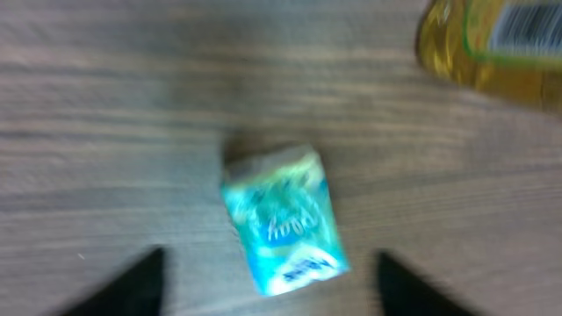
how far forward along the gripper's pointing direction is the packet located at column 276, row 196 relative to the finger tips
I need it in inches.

~1.8 in

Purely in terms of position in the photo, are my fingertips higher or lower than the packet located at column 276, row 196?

lower

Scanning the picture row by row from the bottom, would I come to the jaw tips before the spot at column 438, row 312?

no

